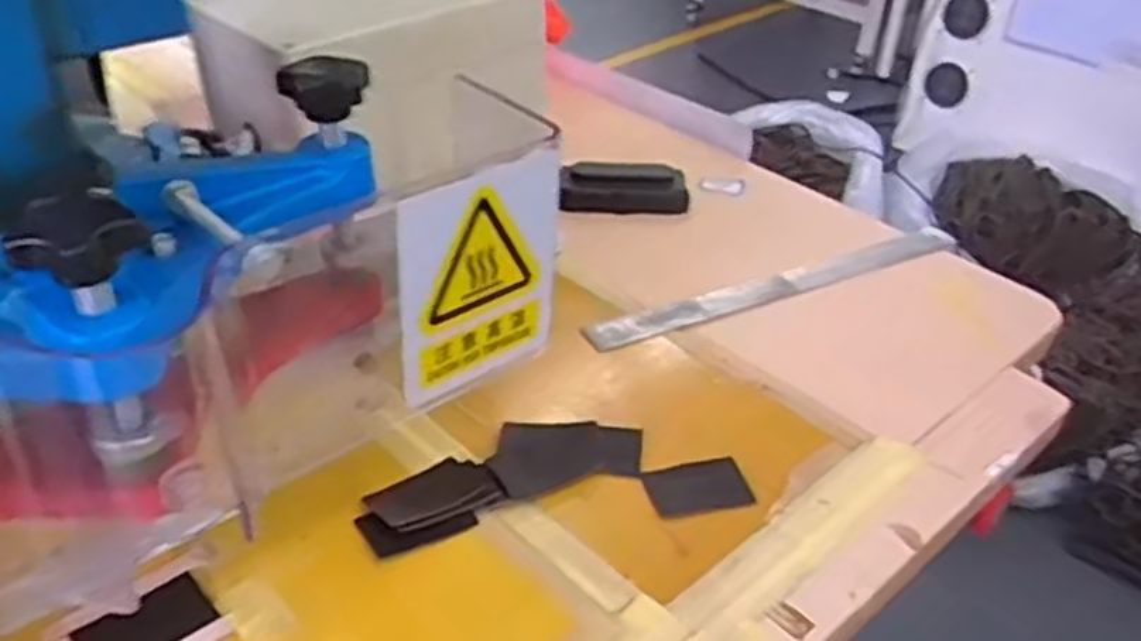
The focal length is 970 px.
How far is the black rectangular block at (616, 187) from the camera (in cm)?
78.2
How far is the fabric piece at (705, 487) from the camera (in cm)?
52.5
